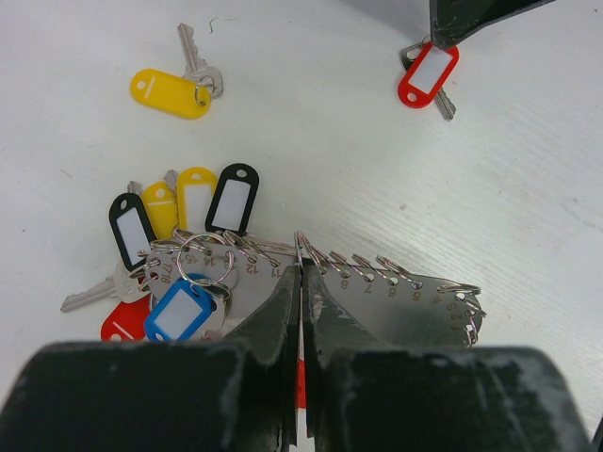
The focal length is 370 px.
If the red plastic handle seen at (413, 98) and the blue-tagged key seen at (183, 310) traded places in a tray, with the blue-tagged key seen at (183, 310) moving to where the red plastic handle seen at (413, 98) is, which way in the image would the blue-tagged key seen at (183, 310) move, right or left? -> right
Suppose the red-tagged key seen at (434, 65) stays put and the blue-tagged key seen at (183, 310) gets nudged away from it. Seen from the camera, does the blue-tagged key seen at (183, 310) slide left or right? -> left
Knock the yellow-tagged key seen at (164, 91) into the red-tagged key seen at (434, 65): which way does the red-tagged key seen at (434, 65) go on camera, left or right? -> right
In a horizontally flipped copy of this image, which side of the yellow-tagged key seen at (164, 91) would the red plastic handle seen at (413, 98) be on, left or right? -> left
